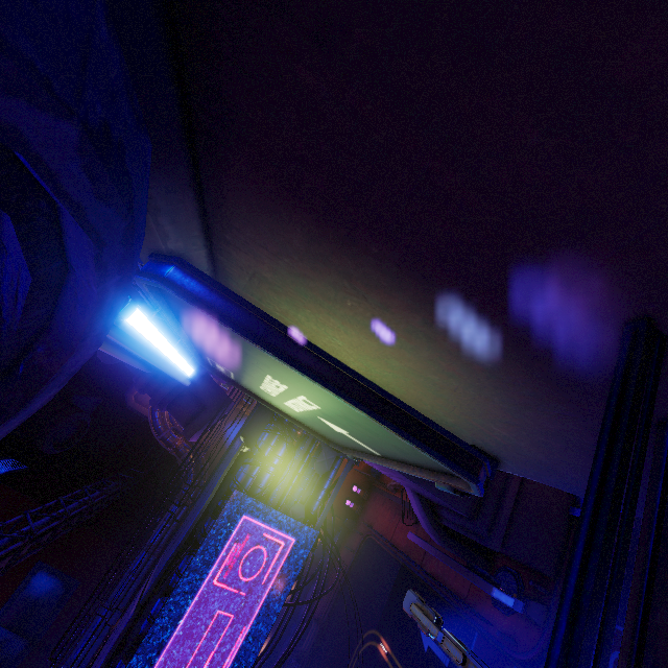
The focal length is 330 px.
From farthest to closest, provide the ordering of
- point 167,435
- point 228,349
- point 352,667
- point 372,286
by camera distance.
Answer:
point 167,435 → point 352,667 → point 228,349 → point 372,286

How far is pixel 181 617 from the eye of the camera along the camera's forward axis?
1134 centimetres

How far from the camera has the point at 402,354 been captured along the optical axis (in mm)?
4008

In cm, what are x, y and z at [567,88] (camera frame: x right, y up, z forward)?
(87, 92, 125)

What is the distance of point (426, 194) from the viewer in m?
1.95

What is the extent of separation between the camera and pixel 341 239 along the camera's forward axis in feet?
8.93

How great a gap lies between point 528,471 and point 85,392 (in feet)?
202

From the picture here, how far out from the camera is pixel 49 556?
37812 millimetres

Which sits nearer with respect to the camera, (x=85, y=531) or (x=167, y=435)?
(x=167, y=435)

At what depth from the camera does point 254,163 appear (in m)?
2.49

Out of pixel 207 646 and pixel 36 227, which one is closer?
pixel 36 227

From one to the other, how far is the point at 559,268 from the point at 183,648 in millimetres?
15845

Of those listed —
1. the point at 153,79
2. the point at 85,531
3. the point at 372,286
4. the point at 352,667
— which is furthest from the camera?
the point at 85,531

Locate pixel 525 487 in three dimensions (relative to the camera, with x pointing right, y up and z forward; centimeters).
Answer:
(921, -740, 1606)

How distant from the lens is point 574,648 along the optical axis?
132cm

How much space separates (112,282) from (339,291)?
247cm

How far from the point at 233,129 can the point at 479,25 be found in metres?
1.66

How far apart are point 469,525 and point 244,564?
10447 millimetres

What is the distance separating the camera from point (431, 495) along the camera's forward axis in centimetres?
1579

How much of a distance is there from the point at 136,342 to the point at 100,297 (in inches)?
206

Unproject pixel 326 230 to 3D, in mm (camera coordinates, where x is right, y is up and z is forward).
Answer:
(-64, 847, 2723)

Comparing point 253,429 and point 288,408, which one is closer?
point 288,408

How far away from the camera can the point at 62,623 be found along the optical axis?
36.8m
